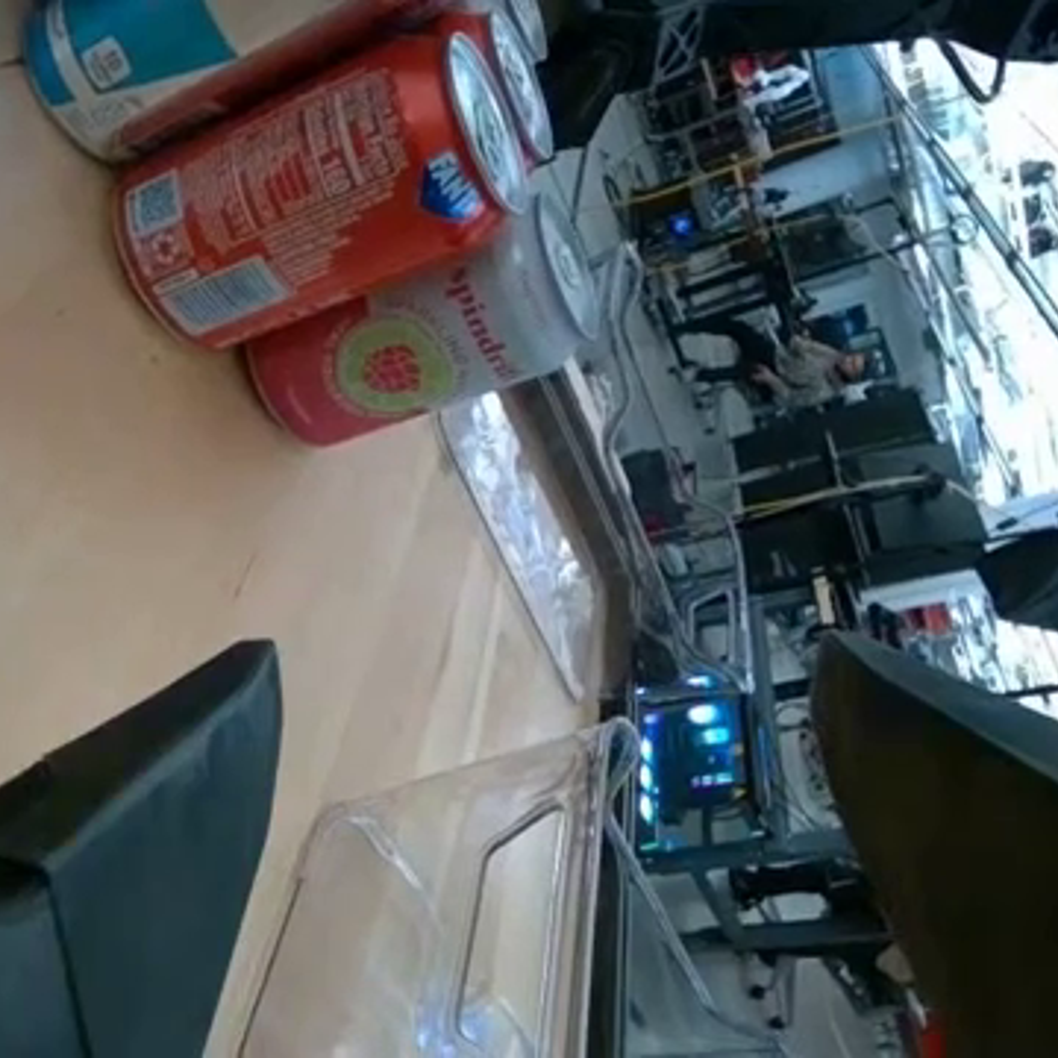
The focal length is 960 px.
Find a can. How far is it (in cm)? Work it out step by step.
Pixel: (357, 180)
Edge pixels: (137, 287), (505, 109)
Size in pixels = √((505 − 137)² + (287 − 109)²) = 409 px
Physical size ≈ 12.3 cm
Distance from the camera = focal length × physical size / size in pixels = 960 × 12.3 / 409 = 28.9 cm
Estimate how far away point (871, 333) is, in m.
4.35
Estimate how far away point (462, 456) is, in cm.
52.3
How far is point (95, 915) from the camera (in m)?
0.06
